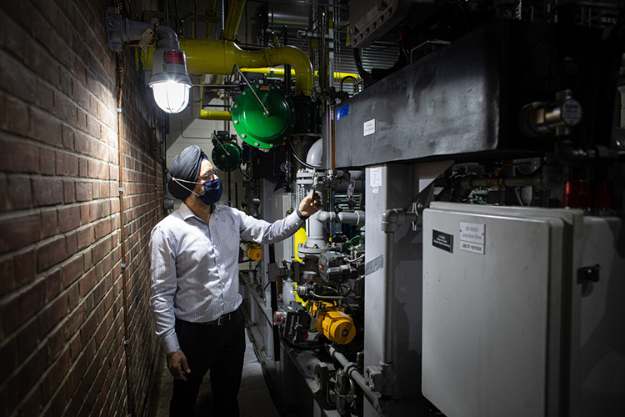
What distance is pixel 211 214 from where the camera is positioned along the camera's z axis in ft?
7.24

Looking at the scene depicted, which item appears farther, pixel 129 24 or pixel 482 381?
pixel 129 24

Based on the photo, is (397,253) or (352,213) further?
(352,213)

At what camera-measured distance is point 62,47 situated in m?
1.12

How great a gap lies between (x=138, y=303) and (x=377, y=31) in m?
2.41

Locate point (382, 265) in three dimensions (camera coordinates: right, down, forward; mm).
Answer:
(317, 260, 1617)

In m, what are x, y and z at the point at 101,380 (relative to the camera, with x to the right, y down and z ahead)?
(-0.88, 0.72, 1.48)

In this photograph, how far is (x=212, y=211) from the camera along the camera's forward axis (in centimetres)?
224

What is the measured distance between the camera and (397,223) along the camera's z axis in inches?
59.8

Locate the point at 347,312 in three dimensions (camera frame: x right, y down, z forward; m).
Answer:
(0.24, 0.71, 2.43)

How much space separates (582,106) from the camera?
0.95m

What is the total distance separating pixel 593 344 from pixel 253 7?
5.65m

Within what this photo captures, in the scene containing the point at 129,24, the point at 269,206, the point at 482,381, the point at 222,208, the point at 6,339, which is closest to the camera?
the point at 6,339

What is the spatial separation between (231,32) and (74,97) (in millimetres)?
2456

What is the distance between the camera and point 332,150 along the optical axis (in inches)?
82.1

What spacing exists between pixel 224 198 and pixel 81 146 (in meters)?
5.42

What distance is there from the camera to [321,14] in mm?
3027

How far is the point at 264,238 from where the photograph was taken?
2.44m

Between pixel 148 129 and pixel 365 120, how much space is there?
101 inches

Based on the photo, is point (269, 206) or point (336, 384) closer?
point (336, 384)

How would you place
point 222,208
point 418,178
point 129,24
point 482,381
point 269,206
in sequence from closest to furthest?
point 482,381, point 418,178, point 129,24, point 222,208, point 269,206

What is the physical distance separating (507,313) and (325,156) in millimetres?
1475

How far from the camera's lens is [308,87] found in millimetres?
3244
